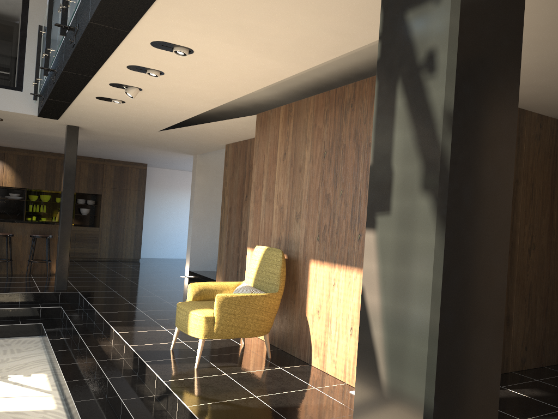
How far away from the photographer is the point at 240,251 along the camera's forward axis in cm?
800

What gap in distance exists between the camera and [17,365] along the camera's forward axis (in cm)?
573

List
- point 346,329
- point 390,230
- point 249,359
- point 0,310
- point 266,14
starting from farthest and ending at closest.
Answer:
point 0,310 → point 249,359 → point 346,329 → point 266,14 → point 390,230

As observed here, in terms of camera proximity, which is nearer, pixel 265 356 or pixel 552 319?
pixel 265 356

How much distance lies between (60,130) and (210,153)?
10.5 feet

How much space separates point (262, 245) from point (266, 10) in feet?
10.2

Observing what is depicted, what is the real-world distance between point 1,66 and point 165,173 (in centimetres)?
1796

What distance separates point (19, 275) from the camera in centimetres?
915

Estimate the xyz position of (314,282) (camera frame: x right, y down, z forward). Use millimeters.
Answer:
(346, 656, 4755)

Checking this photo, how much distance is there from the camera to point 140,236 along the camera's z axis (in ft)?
43.8

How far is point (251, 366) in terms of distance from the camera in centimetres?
455

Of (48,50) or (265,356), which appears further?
(48,50)

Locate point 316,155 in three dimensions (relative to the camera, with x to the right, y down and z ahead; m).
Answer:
(0.38, -0.61, 4.86)

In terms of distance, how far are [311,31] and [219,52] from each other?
889mm

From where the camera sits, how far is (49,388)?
509cm

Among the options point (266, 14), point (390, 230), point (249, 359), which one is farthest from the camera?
point (249, 359)

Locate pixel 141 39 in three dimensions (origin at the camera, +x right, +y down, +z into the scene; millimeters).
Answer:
(-1049, -1350, 3698)

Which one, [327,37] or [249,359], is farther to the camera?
[249,359]

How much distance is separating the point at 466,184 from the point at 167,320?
591 centimetres

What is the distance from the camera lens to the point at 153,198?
14.4 meters

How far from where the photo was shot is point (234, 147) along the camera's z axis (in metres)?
8.48

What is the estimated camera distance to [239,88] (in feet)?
16.0

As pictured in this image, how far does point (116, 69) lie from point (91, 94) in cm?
127
